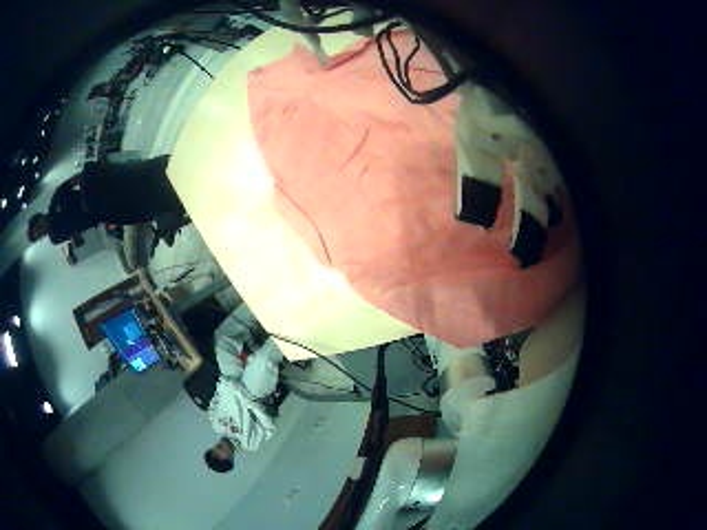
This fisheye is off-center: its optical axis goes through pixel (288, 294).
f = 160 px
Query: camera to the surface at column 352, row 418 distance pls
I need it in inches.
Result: 51.2 inches
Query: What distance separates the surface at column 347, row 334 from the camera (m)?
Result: 0.345 metres
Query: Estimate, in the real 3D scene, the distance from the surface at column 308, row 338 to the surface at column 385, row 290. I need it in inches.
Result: 9.7 inches
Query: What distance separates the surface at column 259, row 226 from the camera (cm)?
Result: 33.1 centimetres
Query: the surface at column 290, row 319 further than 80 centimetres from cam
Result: No
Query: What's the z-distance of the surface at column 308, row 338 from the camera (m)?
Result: 0.413 metres
